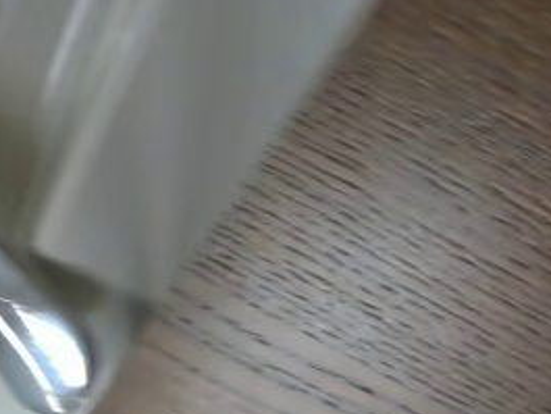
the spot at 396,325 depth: 15.3 cm
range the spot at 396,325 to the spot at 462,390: 2.5 cm
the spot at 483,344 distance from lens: 15.4 cm
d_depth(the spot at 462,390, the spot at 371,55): 4.6 cm
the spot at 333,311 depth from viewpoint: 15.1 cm
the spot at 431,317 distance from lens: 15.1 cm
